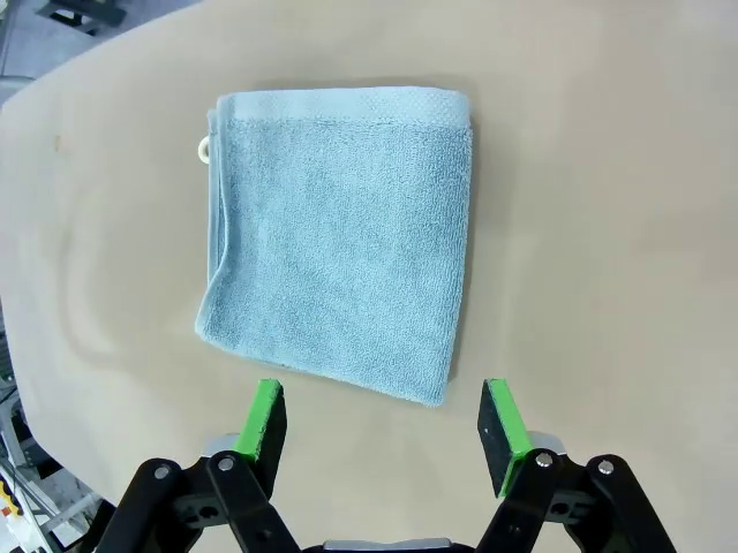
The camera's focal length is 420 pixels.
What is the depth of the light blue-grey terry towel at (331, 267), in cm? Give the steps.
True size ~ 19.0 cm
Opposite edges: (325, 375), (343, 89)
Size in the image = sqrt((343 - 325)**2 + (375 - 89)**2) = 287 px
Distance = focal length * true size / size in the image = 420 * 19.0 / 287 = 27.8 cm
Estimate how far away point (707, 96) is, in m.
0.170
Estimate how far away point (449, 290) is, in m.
0.247
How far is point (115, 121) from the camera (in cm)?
32.8
